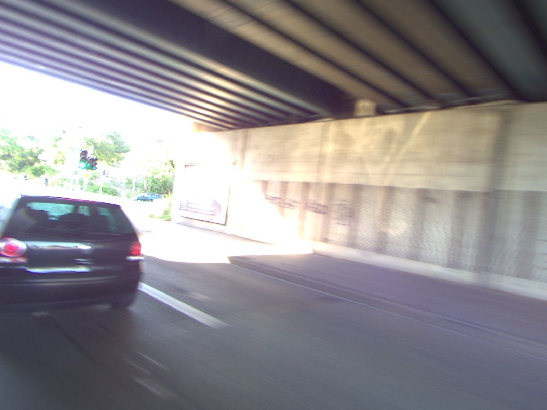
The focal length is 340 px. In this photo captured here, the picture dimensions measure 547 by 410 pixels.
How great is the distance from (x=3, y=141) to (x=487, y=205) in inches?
2624

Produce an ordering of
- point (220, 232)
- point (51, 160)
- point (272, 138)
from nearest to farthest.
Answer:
point (272, 138)
point (220, 232)
point (51, 160)

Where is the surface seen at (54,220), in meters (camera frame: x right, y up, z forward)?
(-2.15, -0.15, 3.41)

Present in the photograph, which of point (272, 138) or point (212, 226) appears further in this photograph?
point (212, 226)

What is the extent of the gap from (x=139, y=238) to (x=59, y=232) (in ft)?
2.72

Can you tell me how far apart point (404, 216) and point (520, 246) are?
2907 millimetres

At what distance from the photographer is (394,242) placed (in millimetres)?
9916

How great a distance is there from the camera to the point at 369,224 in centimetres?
1055

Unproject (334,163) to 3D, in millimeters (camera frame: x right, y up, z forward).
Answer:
(2120, 1391, 11668)

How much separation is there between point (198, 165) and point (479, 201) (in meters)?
12.6

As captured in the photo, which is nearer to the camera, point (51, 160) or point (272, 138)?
point (272, 138)

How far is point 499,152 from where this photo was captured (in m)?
8.19

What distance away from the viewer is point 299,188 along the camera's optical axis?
12.6 metres

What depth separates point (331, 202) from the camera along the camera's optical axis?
457 inches

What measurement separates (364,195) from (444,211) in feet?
8.18

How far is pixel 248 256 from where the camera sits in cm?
981

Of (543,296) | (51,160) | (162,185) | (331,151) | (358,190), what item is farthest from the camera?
(51,160)

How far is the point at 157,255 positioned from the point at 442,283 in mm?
7466

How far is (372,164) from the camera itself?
35.0ft

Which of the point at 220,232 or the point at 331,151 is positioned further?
the point at 220,232

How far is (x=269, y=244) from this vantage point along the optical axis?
13.3m

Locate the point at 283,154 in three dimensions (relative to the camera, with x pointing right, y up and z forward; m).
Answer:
(0.40, 1.92, 13.33)

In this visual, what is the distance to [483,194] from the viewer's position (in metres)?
8.45
